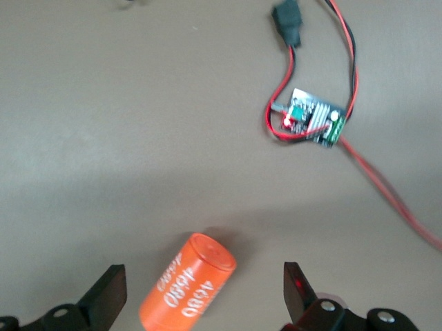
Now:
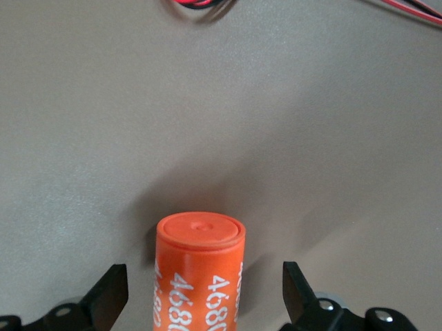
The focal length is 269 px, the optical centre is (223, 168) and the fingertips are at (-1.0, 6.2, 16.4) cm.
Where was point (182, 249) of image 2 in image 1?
[198, 256]
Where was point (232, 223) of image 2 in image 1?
[229, 258]
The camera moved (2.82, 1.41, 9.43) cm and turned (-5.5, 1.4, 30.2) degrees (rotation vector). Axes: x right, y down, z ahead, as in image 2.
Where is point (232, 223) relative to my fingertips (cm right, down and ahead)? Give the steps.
In image 1: (229, 258)
Lens distortion: small
With the camera's turn undone = (229, 258) rotated by (5.5, -1.4, -30.2) degrees = (259, 218)
Disparity in x = 259 - 232 = 27 px
Pixels from centre = 259 - 223 = 36 px
Depth = (focal length * move right - pixels from centre * move ahead) / disparity = (269 * 2.82 - 36 * 9.43) / 27 = (758.58 - 339.48) / 27 = 419.1 / 27 = 15.5 cm
Right of the camera = (x - centre x) * depth / focal length = (232 - 223) * 15.5 / 269 = 0.5 cm
Down from the camera = (y - centre y) * depth / focal length = (223 - 168) * 15.5 / 269 = 3.2 cm
From the fingertips = (right, down, depth) - fingertips = (0.5, 3.2, 15.5) - (-1.0, 6.2, 16.4) = (1.5, -3.0, -0.9) cm
Between the fingers? no
